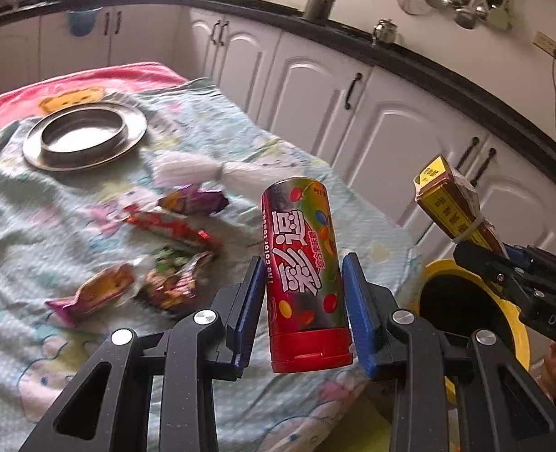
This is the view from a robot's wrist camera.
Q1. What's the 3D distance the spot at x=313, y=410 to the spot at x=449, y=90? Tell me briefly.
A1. The distance is about 75.6 cm.

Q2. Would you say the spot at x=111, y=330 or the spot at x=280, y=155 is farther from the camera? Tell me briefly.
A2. The spot at x=280, y=155 sits farther back.

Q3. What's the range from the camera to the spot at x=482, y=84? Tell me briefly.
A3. Around 86.3 cm.

